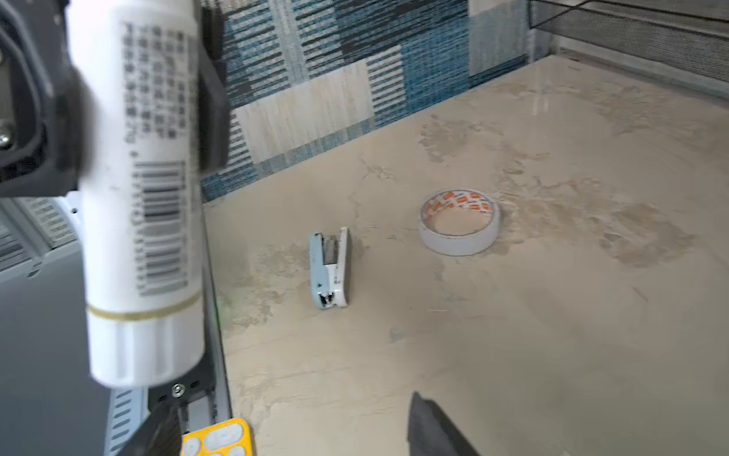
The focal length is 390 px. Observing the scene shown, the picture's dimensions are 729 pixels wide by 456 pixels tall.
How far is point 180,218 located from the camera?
0.253 feet

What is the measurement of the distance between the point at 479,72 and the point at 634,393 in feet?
2.076

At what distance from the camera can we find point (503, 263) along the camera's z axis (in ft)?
1.508

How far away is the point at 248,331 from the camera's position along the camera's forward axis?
44.1 cm

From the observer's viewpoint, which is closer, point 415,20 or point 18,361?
point 18,361

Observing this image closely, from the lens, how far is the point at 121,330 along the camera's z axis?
75 millimetres

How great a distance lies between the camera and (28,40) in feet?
0.218

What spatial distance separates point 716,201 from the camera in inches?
18.82

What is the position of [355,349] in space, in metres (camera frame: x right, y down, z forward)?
(-0.013, 0.113, 0.408)

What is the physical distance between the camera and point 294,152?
751mm

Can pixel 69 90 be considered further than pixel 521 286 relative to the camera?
No

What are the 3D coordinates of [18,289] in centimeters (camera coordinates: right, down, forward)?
(-55.6, 9.4, 55.2)

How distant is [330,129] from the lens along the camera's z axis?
2.486ft

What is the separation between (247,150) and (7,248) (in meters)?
0.489

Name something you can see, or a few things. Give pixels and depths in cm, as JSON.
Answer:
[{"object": "tape roll", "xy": [459, 221], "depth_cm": 51.4}, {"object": "white glue stick", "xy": [136, 131], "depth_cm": 6.7}, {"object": "small stapler", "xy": [329, 267], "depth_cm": 45.4}]

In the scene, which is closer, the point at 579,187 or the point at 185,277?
the point at 185,277

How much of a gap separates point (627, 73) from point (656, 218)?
338mm

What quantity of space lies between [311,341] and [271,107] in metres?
0.426
